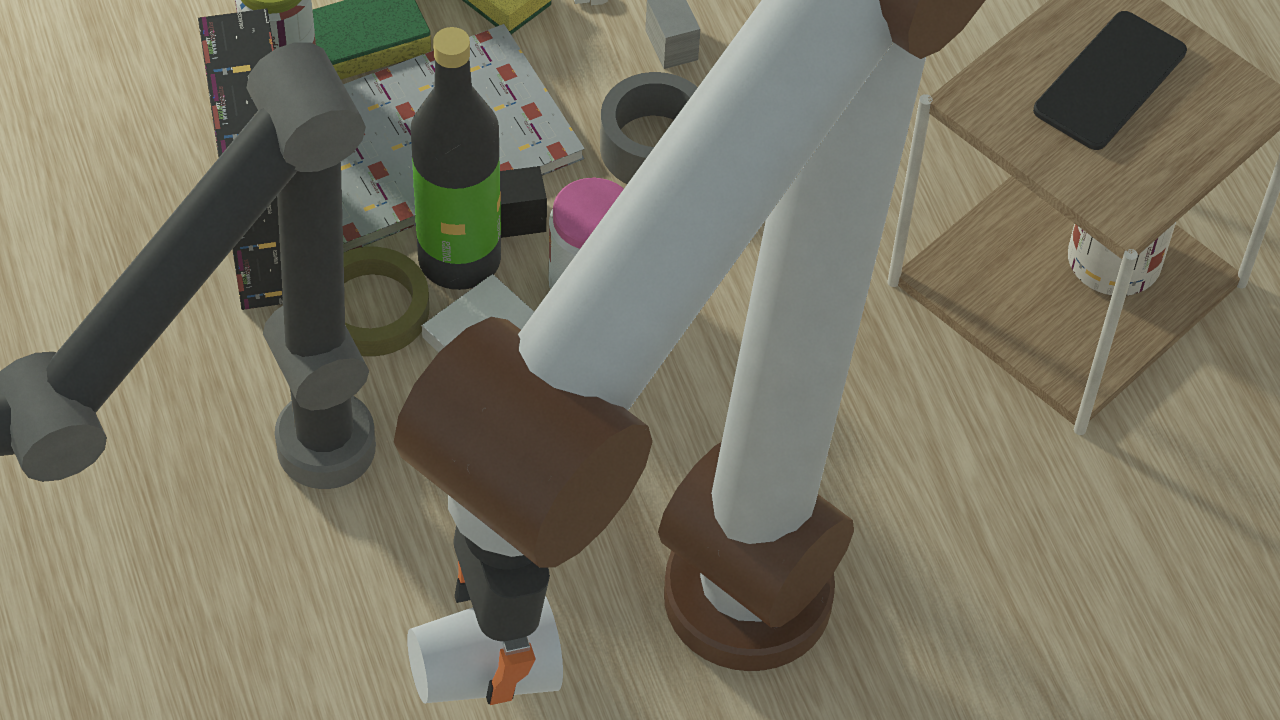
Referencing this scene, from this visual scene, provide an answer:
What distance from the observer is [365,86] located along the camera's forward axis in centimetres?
271.2

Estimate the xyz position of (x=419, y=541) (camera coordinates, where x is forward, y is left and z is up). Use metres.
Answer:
(2.454, 0.188, -0.155)

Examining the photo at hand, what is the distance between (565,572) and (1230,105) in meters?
0.684

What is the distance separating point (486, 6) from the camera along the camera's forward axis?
276.6 centimetres

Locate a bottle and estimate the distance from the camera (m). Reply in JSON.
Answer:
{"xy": [456, 173], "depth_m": 2.461}

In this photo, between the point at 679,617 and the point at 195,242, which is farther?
the point at 679,617

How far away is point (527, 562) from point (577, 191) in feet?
2.378

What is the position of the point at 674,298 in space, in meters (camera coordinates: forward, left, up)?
(1.761, -0.021, 0.038)

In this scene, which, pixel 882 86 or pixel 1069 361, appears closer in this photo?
pixel 882 86

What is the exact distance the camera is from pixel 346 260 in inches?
101.88

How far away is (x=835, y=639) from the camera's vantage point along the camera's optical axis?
241.3cm

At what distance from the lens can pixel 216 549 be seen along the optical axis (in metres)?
2.444

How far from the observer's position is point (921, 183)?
8.816ft

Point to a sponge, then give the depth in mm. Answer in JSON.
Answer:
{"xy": [370, 34], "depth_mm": 2727}

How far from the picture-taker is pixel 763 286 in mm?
2069

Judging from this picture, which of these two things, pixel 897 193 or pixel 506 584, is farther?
pixel 897 193

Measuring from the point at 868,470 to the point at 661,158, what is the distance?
0.786 metres

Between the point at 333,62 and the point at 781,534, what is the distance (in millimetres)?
724

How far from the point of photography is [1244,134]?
2394mm
